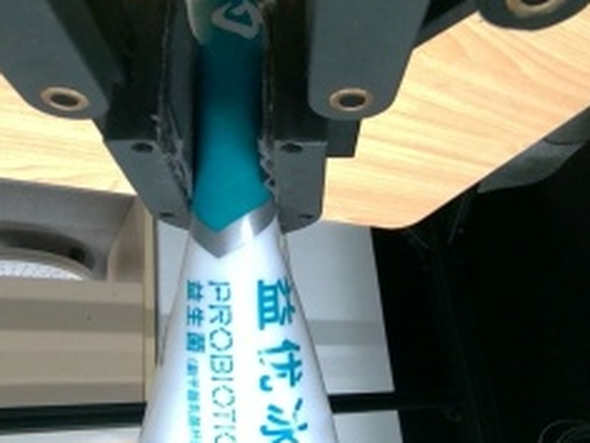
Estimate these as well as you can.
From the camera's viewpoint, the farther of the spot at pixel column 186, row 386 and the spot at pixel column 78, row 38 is the spot at pixel column 186, row 386.
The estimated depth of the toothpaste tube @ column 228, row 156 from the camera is 3.6 in.
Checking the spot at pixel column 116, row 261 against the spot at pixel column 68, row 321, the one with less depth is the spot at pixel column 68, row 321.
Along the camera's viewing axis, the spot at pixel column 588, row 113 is 55.6 in out.
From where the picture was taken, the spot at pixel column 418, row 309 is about 59.2 in away.
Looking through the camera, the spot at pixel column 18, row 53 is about 2.4 in away.
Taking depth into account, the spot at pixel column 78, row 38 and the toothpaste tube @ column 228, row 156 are 1.3 in apart.
